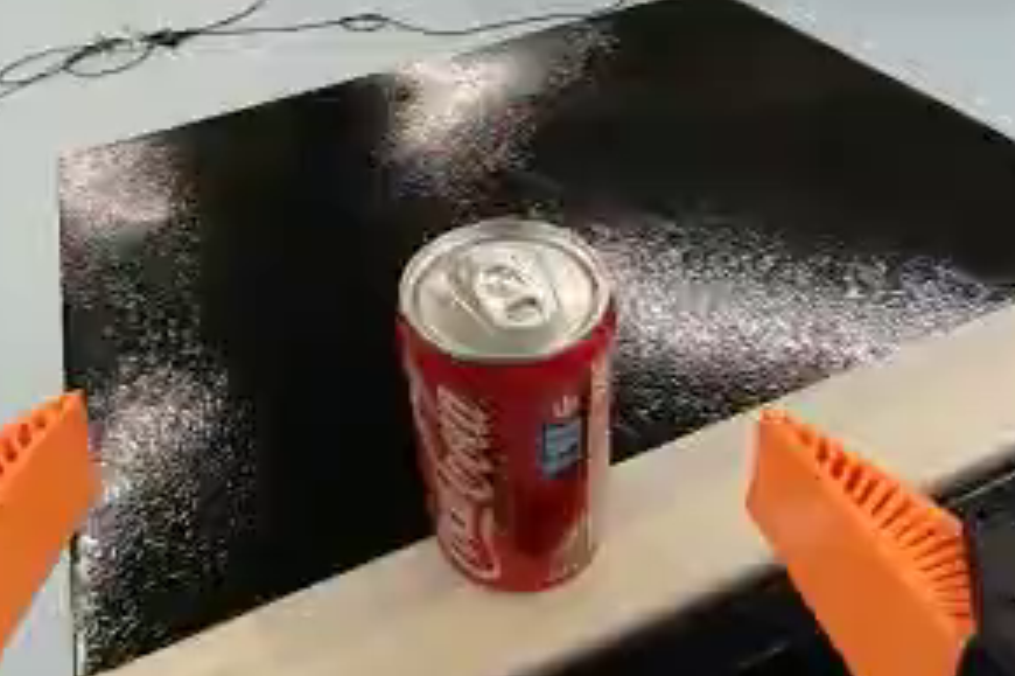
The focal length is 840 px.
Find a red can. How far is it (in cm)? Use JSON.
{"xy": [509, 302], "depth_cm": 22.1}
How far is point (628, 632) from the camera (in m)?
0.247
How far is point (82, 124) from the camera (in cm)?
226.9
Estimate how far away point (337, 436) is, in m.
0.321
